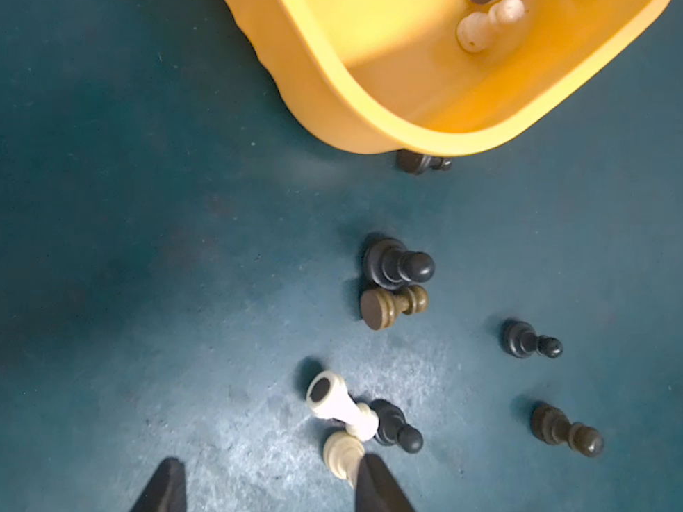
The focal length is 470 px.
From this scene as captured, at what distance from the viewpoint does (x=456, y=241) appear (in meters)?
0.221

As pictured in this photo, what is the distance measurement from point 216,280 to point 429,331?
0.315 ft

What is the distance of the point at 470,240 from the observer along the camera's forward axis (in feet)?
0.733

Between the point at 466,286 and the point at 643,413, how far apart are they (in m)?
0.118

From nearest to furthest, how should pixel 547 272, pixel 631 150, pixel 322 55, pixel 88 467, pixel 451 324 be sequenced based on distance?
pixel 322 55 → pixel 88 467 → pixel 451 324 → pixel 547 272 → pixel 631 150

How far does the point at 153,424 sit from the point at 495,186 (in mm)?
176

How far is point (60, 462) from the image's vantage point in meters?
0.154

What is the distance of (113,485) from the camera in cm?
16.1

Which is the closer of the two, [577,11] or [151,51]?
[151,51]

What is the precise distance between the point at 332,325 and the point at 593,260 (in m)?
0.140

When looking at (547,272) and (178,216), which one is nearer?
(178,216)

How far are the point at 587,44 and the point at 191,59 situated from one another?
145 mm

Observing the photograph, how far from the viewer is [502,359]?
9.06 inches

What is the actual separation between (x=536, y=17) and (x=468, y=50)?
1.28 inches

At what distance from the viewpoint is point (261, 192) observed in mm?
184

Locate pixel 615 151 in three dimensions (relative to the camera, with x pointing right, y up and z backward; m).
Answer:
(0.135, 0.050, -0.259)

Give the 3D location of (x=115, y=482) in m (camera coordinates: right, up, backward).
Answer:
(-0.082, -0.076, -0.161)

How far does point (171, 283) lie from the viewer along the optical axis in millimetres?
170

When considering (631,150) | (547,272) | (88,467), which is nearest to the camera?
(88,467)

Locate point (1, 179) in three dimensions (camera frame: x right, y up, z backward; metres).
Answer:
(-0.119, 0.025, -0.146)

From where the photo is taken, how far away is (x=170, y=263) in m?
0.170

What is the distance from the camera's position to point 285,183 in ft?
0.618

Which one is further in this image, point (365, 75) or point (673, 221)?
point (673, 221)
